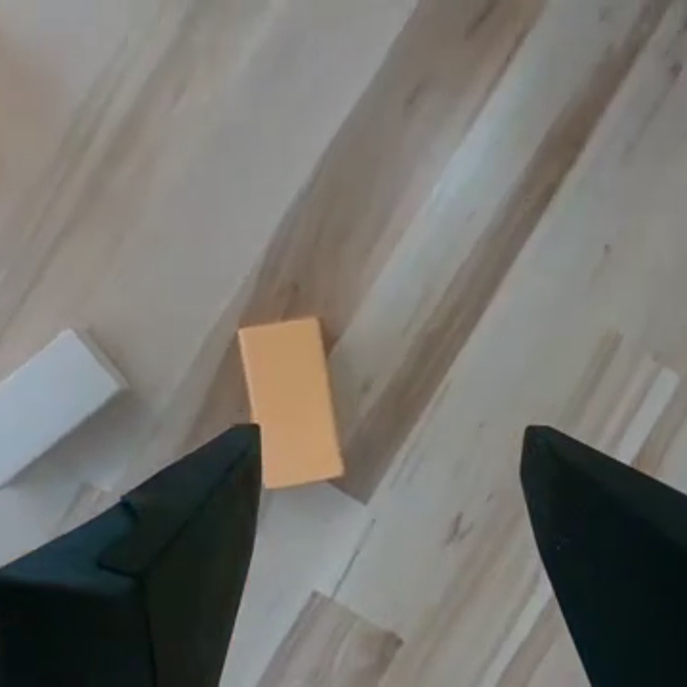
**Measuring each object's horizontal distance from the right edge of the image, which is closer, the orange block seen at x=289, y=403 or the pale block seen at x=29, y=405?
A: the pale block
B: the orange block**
B

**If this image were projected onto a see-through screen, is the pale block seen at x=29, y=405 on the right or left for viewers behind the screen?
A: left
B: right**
B

